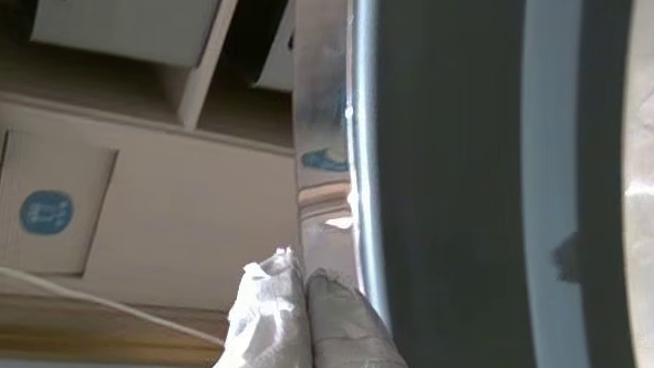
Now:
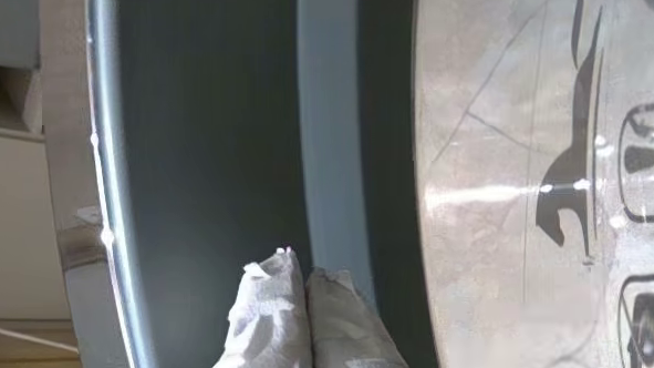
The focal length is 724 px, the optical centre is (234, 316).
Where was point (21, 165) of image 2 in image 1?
[175, 158]
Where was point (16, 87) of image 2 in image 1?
[172, 83]
